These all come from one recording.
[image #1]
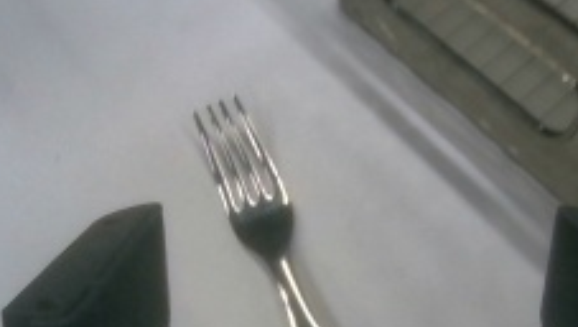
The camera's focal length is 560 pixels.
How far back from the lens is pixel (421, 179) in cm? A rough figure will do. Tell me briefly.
21 centimetres from the camera.
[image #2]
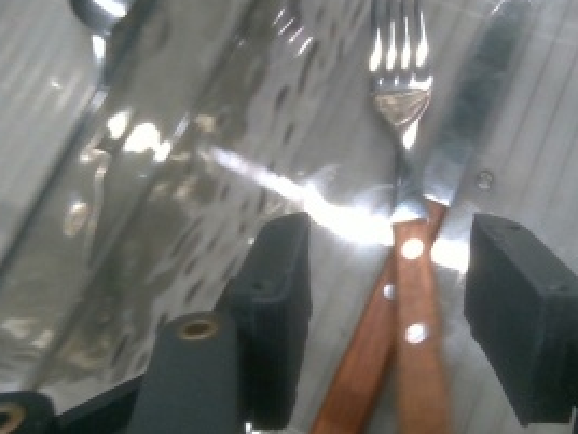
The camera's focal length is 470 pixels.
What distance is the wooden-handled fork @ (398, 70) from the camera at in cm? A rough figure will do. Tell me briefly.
Estimated at 20 centimetres.
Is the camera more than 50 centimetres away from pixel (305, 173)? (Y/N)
N
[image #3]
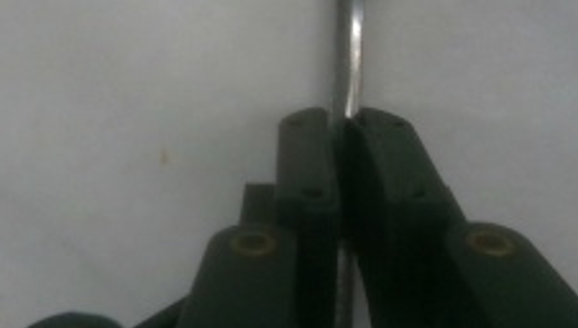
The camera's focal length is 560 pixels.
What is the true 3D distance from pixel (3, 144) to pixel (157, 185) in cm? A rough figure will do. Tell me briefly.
Looks like 3 centimetres.
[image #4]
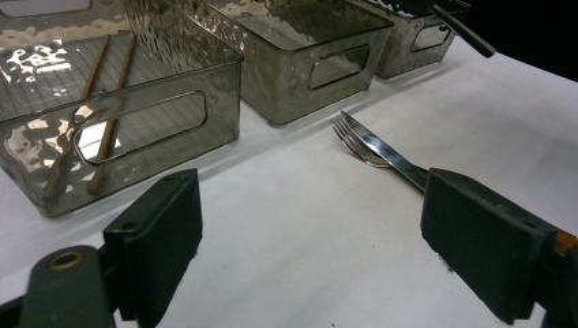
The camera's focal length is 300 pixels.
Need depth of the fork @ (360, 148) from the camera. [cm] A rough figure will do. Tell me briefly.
27 centimetres or so.
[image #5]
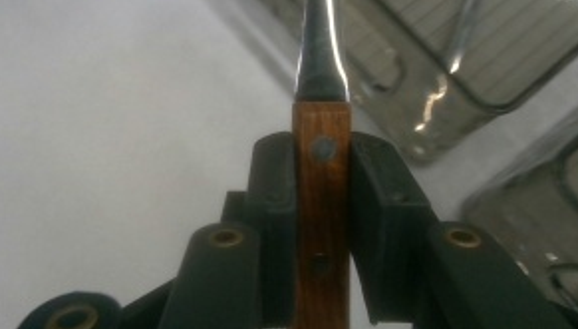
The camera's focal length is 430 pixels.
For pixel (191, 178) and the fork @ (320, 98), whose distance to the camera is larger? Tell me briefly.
Probably pixel (191, 178).
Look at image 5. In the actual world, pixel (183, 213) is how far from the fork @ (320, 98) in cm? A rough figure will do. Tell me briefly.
Estimated: 13 centimetres.
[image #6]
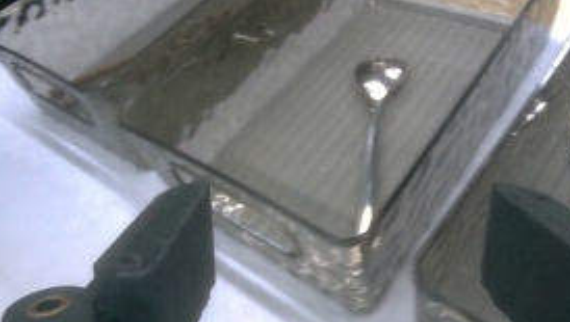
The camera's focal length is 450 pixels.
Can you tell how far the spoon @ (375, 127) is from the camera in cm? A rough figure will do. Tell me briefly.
30 centimetres, roughly.
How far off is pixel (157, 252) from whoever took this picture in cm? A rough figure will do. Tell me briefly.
Close to 7 centimetres.
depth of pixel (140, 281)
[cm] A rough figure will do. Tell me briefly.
Its depth is about 6 centimetres.
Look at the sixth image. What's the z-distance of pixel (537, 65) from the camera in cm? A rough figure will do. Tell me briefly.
Approximately 31 centimetres.
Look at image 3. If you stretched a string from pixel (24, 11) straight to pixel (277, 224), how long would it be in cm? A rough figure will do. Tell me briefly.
Around 7 centimetres.
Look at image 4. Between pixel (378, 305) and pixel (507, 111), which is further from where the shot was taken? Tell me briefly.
Looks like pixel (507, 111).
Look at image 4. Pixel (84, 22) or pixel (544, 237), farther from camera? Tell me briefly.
Pixel (84, 22) lies farther out.
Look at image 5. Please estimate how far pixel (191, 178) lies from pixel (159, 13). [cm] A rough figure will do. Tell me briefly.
I get 9 centimetres.
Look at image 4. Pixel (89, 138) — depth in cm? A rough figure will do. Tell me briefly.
Looks like 24 centimetres.
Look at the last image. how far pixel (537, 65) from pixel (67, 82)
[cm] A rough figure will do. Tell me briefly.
approx 31 centimetres
